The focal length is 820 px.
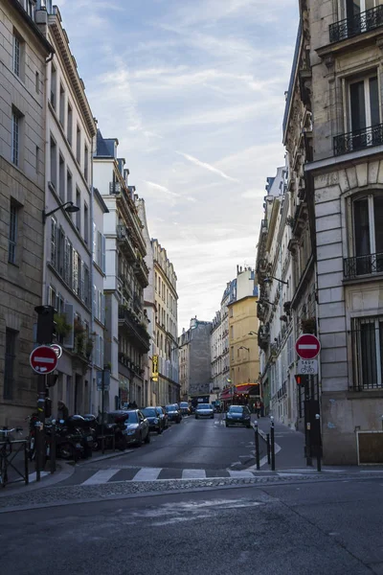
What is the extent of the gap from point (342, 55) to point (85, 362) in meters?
20.8

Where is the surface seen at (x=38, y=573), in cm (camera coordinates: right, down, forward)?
(-123, 230, 660)

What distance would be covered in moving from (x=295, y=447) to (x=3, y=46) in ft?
51.7

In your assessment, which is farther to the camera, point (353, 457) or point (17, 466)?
point (353, 457)

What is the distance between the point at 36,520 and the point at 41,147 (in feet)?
67.3

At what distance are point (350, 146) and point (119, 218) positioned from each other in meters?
36.3

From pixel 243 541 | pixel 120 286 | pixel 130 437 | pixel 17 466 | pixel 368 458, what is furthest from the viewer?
pixel 120 286

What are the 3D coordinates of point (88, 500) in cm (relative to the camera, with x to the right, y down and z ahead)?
(-152, 314, 1211)

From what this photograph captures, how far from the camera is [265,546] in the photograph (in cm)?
733

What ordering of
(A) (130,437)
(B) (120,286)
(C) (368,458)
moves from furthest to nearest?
1. (B) (120,286)
2. (A) (130,437)
3. (C) (368,458)

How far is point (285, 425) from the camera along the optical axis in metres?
48.7

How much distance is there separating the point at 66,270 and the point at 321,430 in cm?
1604

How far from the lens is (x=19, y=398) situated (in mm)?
25141

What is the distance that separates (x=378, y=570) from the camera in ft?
20.3

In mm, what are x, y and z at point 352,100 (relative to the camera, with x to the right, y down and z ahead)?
(4312, -5003, 21953)

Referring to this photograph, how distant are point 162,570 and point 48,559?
1.23 metres

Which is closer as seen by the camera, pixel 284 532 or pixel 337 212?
pixel 284 532

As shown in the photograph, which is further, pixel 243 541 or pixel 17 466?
pixel 17 466

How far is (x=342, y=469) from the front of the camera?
1841 centimetres

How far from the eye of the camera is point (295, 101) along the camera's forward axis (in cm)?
3725

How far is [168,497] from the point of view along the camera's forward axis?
39.5 ft

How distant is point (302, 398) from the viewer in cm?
3731

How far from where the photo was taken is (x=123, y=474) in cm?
1756
